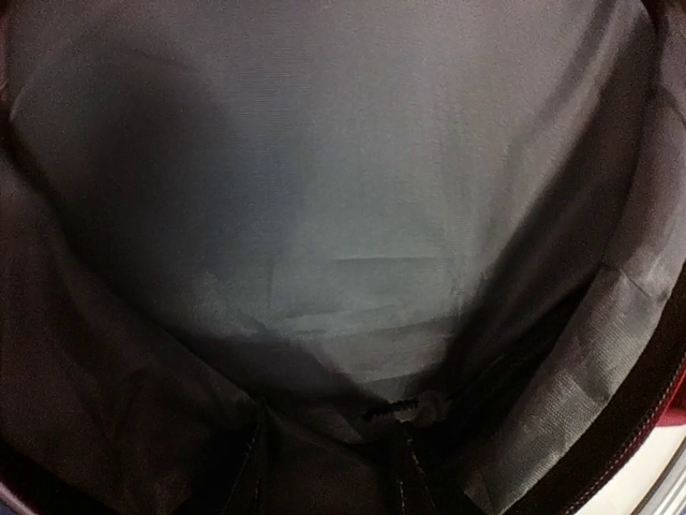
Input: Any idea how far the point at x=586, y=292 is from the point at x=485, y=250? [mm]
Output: 37 mm
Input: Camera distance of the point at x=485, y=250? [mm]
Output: 97 mm
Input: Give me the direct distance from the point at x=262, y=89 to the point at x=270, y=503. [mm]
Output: 106 mm
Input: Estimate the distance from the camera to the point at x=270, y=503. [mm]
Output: 78 mm
